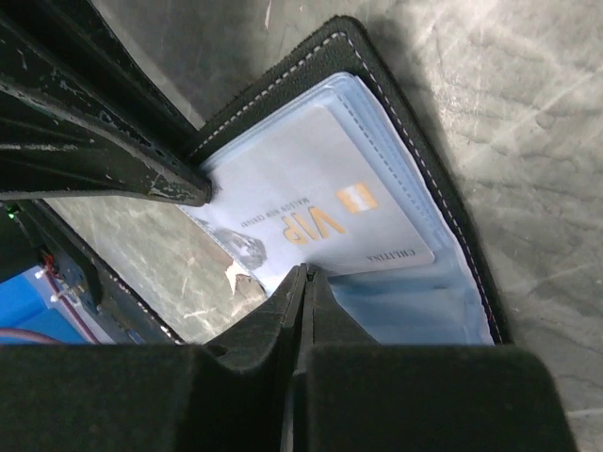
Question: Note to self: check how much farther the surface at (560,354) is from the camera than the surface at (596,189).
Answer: around 2 centimeters

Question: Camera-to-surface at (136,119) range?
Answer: around 13 centimeters

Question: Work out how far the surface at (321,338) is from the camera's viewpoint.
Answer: around 8 centimeters

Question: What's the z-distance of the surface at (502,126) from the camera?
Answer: around 9 centimeters

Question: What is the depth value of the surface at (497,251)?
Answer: around 10 centimeters

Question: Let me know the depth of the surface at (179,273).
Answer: around 25 centimeters

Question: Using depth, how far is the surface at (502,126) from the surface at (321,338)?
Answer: around 6 centimeters

